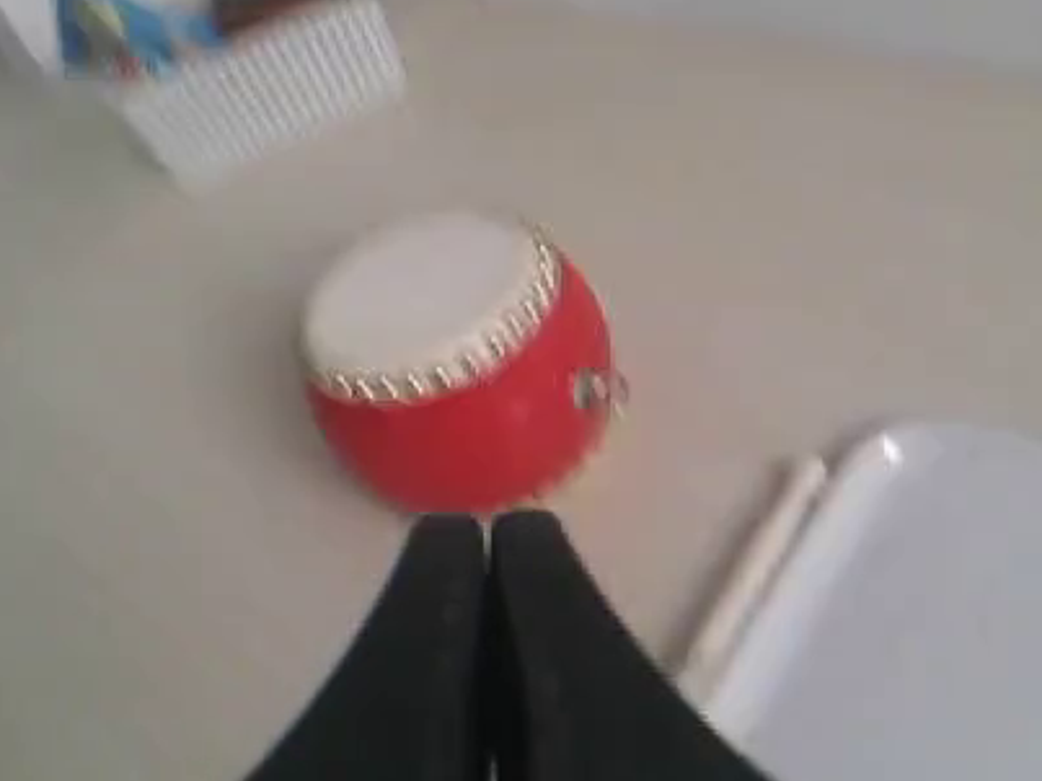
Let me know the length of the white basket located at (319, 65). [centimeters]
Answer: 19.6 cm end to end.
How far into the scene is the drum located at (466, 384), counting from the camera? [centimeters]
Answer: Roughly 51.0 cm from the viewpoint.
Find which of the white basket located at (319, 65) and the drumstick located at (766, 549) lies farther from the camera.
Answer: The white basket.
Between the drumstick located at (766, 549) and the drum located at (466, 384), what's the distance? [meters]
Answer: That's roughly 0.133 m.
